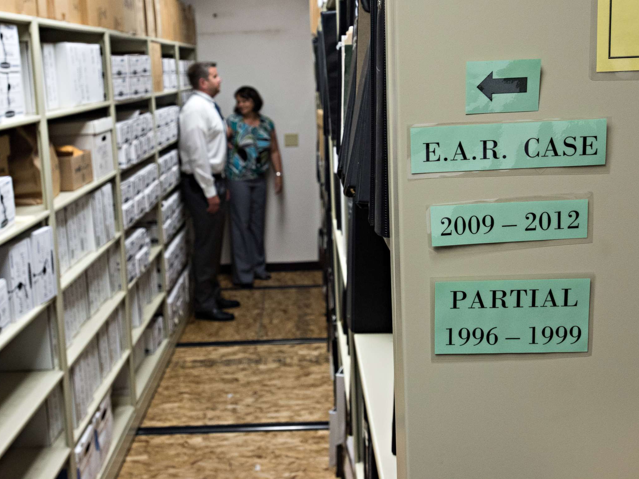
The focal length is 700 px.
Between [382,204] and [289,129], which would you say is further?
[289,129]

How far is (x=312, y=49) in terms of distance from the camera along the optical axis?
446 centimetres

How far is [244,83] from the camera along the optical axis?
5.91 meters

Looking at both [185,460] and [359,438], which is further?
[185,460]

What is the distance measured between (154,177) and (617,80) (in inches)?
138

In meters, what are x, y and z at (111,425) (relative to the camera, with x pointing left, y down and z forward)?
(0.93, 0.83, 3.10)

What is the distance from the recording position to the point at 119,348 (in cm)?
336

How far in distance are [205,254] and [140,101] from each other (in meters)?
1.14

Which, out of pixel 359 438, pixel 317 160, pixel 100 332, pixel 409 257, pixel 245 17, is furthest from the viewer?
pixel 245 17

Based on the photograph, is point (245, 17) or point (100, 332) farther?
point (245, 17)

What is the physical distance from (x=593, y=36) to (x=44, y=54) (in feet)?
7.40

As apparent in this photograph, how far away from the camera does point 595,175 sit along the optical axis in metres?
0.79

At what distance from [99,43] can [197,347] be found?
6.85 feet

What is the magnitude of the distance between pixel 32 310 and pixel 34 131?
64cm

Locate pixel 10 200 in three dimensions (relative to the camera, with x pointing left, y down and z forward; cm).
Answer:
(92, -12, 206)

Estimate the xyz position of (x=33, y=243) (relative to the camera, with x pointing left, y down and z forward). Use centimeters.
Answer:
(93, 1, 223)

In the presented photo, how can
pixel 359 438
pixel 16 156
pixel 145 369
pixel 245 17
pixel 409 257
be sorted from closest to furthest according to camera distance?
pixel 409 257
pixel 359 438
pixel 16 156
pixel 145 369
pixel 245 17

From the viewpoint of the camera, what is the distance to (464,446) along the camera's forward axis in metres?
0.84

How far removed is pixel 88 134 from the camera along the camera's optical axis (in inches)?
114

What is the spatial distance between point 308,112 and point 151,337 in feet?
8.77

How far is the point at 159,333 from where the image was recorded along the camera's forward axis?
4222 millimetres

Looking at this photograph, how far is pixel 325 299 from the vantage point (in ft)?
16.9

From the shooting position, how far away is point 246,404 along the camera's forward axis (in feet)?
12.1
